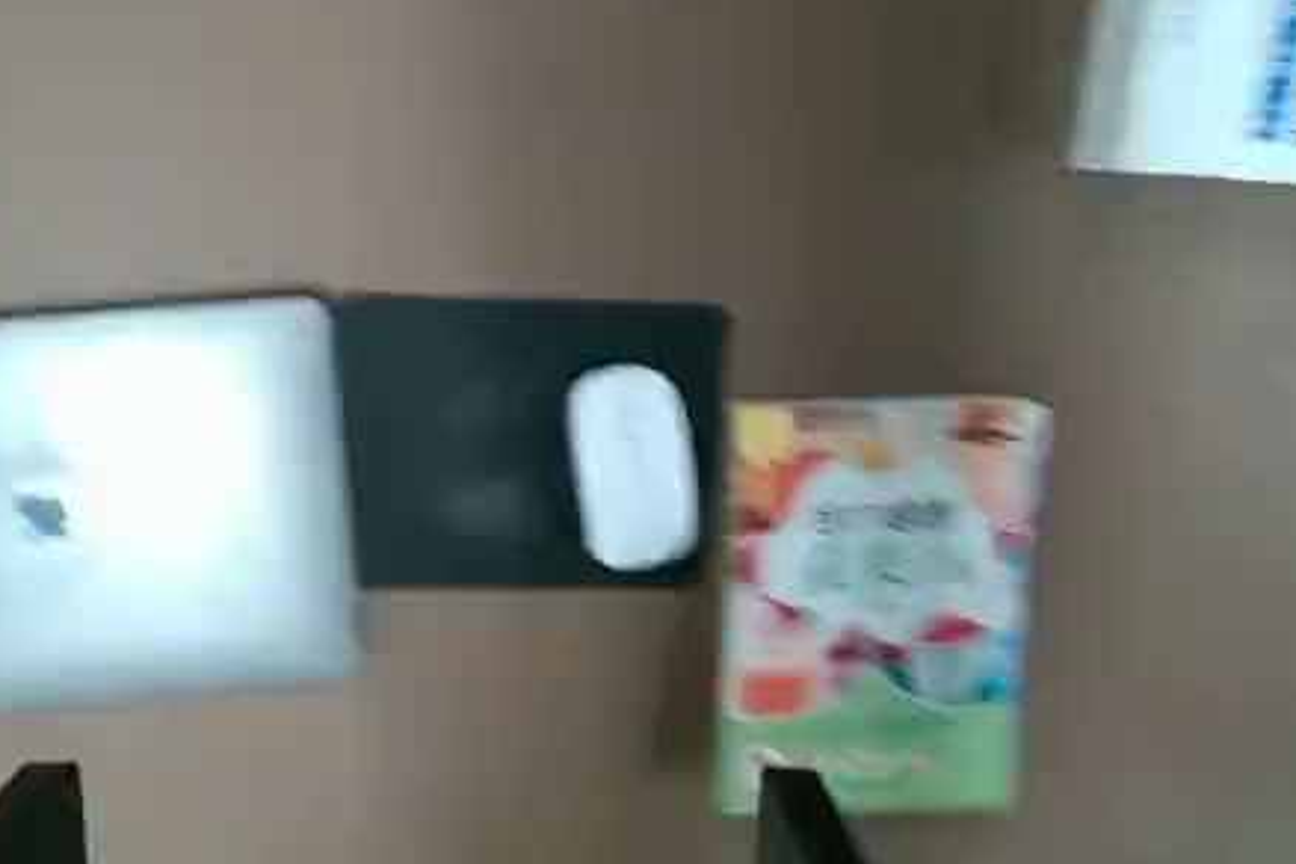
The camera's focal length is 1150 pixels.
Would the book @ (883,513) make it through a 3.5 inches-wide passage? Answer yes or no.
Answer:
No.
